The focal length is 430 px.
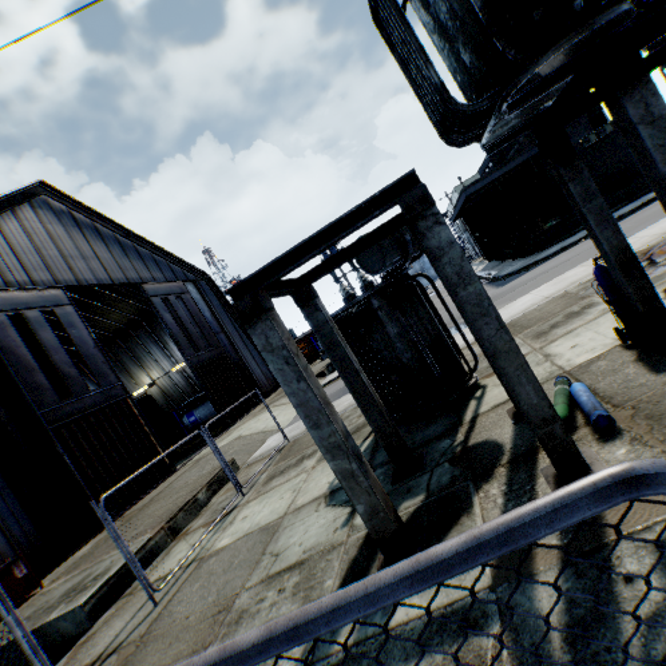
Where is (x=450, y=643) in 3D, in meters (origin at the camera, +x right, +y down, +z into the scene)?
(0.96, 2.52, 3.48)

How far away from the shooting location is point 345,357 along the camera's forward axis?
272 inches

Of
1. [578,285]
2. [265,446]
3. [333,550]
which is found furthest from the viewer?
[265,446]

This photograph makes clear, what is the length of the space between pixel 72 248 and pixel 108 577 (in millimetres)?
19409

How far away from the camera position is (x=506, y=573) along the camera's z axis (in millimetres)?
3791

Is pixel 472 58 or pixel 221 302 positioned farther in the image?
pixel 221 302

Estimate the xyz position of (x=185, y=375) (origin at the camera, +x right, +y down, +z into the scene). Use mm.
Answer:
(-12675, 3630, 38399)

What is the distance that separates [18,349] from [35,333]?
1217 mm

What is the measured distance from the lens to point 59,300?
2110cm

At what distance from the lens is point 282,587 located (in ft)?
19.6

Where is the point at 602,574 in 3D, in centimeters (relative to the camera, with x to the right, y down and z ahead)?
(208, 186, 319)

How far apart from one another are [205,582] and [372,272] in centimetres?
628

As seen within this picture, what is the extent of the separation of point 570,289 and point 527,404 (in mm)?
9644

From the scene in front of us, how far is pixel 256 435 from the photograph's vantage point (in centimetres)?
2008

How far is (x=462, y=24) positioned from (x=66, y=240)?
24796mm

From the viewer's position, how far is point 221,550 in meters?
8.84

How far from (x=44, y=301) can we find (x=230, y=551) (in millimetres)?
17119

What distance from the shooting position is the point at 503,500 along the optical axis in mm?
4783

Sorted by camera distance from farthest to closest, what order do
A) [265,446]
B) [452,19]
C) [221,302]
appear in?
[221,302] > [265,446] > [452,19]

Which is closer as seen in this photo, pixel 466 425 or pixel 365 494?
pixel 365 494

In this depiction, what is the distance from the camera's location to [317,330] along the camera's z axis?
6.93 m

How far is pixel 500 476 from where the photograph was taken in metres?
5.27
